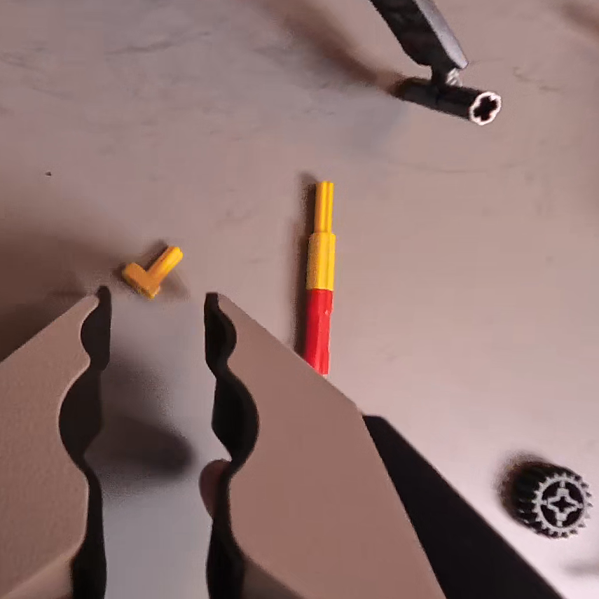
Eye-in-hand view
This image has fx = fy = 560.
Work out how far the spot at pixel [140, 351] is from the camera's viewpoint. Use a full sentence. From the lens, the spot at pixel [140, 351] is about 15.3 centimeters away.
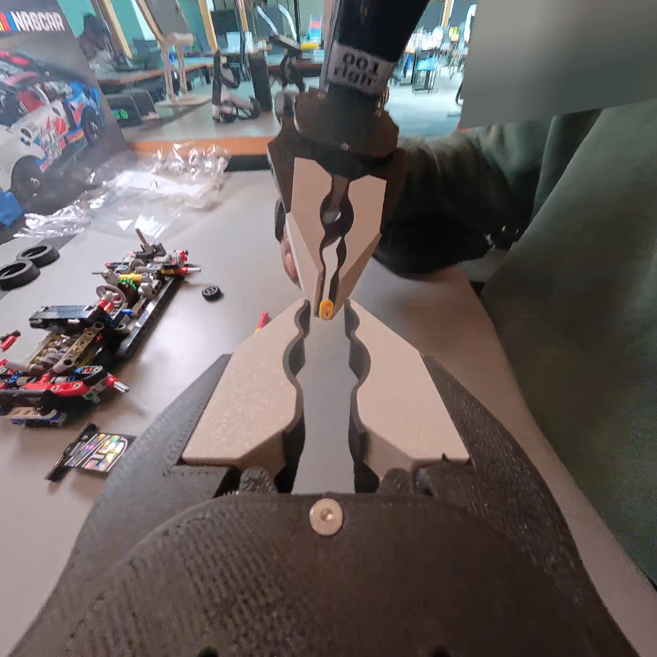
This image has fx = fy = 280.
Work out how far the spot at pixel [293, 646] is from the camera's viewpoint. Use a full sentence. From the lens, the spot at pixel [293, 646] is about 3.7 centimeters away.
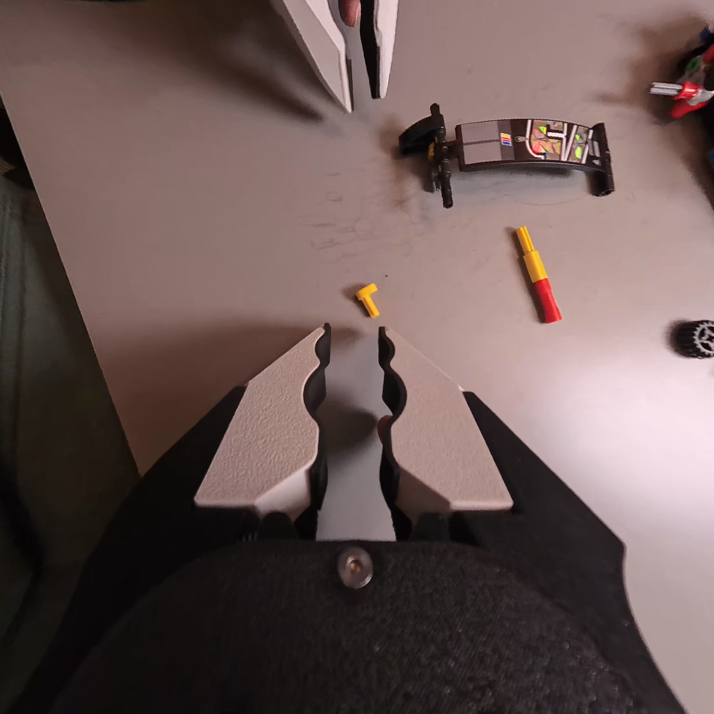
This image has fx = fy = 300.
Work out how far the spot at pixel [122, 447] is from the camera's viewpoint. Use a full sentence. From the lens, the spot at pixel [122, 447] is about 15.9 centimeters away.
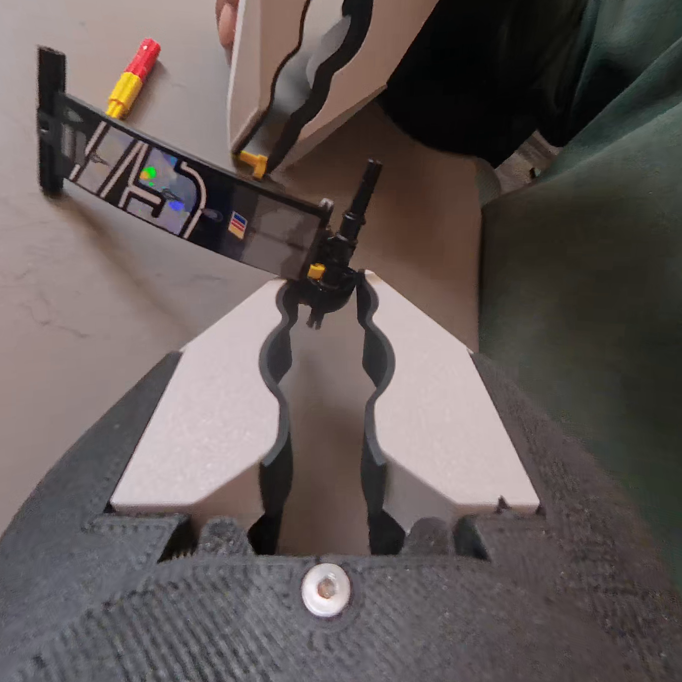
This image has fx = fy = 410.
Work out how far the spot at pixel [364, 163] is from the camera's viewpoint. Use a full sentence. From the lens, the spot at pixel [364, 163] is about 23.8 centimeters away.
